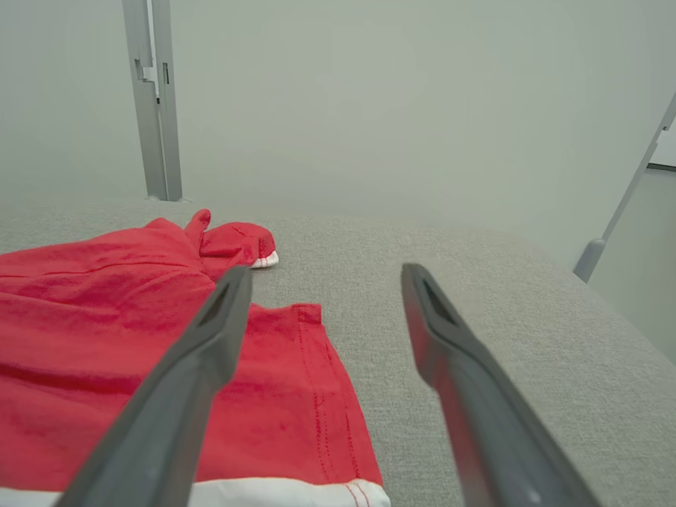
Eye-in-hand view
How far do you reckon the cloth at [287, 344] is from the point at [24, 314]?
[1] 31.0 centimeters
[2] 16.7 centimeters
2
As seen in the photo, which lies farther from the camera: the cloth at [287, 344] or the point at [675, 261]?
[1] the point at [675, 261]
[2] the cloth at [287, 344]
1
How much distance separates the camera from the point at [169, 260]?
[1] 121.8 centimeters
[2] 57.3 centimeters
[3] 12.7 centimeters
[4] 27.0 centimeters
4
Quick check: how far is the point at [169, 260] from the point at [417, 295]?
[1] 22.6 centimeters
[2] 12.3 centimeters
1
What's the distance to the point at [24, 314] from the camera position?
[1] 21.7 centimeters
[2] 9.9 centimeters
1
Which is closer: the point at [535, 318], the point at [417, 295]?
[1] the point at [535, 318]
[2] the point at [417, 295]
2
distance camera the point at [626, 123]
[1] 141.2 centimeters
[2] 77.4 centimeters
2
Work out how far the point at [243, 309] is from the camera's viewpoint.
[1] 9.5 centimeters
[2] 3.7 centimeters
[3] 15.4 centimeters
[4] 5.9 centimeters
1
